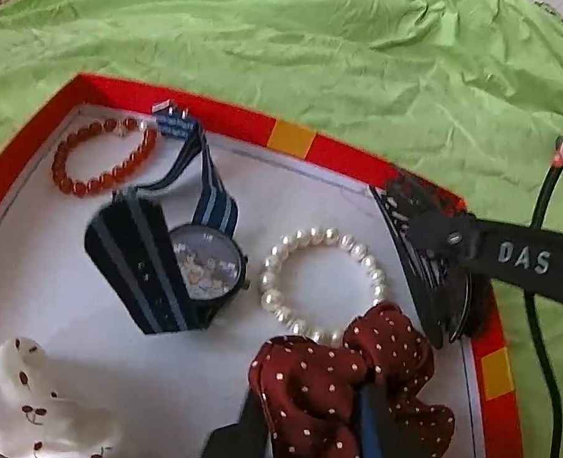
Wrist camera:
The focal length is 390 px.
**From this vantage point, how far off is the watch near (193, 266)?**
15 cm, roughly.

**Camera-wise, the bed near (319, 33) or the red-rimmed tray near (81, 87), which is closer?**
The nearer one is the red-rimmed tray.

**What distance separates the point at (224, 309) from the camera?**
16 cm.

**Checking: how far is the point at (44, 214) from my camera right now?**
About 16 cm from the camera.

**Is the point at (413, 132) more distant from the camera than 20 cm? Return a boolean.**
True

